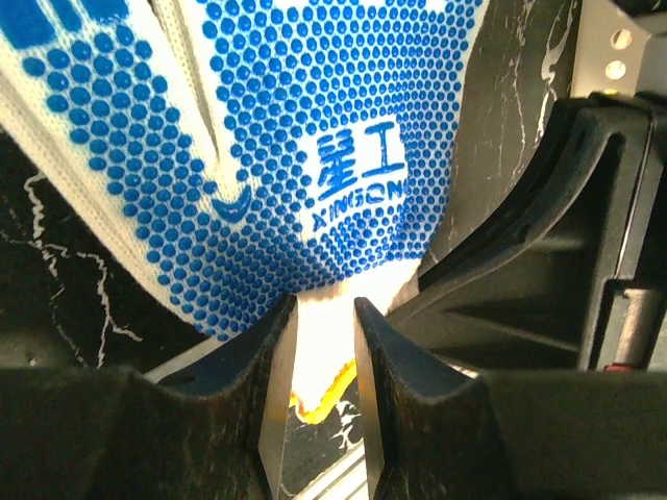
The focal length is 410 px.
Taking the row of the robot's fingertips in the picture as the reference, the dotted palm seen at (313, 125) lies above it.
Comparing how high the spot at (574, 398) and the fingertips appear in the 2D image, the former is lower.
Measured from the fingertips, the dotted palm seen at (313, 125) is 0.064 meters away.
